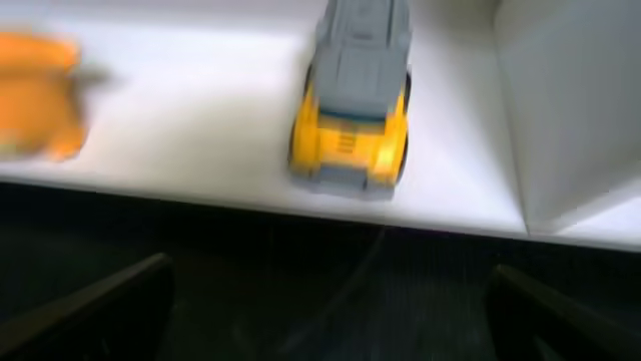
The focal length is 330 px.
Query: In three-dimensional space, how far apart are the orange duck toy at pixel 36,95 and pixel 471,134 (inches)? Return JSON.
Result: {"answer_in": 9.8}
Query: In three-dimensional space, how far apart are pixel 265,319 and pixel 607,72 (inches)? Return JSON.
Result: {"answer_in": 9.6}
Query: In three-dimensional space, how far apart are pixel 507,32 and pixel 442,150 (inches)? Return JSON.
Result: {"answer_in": 4.4}
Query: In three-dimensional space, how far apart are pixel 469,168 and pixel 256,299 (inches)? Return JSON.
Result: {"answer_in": 6.9}
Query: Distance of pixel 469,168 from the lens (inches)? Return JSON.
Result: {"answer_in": 7.5}
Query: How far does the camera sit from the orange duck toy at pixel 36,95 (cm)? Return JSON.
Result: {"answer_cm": 17.3}
